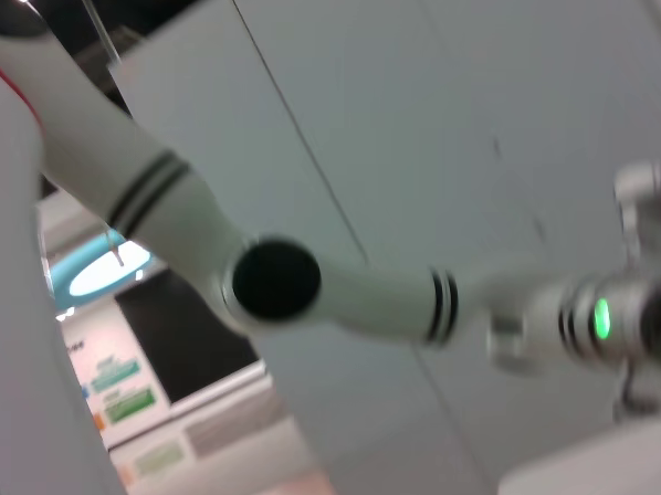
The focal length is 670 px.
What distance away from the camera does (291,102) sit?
150.7 centimetres

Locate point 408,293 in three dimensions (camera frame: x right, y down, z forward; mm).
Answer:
(55, 32, 469)

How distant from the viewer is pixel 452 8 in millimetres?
1394

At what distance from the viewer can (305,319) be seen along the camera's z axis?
17.49 inches

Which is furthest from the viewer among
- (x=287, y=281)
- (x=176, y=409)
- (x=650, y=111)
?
(x=176, y=409)

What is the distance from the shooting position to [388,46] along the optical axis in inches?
56.68

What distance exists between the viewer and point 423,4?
55.62 inches

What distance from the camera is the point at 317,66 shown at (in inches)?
58.54

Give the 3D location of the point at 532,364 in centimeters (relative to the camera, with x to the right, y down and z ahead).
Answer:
(14.1, 8.2, 46.7)

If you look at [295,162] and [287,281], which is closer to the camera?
[287,281]

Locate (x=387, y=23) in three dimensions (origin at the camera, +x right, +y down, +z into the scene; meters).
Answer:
(0.121, -0.477, 1.438)

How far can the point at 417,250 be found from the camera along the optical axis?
144.2 cm

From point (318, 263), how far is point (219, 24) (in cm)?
124.8

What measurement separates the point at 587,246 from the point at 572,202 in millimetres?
93

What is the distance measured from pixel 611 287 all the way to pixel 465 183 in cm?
104.5

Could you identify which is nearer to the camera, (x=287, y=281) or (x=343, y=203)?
(x=287, y=281)

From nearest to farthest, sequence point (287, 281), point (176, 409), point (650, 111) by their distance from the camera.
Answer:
point (287, 281) → point (650, 111) → point (176, 409)

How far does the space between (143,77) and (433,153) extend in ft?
2.339

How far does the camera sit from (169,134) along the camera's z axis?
5.214ft

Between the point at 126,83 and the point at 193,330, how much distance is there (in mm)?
3080

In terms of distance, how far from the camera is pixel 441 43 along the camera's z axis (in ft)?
4.613

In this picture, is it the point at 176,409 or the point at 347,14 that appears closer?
the point at 347,14

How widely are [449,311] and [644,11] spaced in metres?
1.078
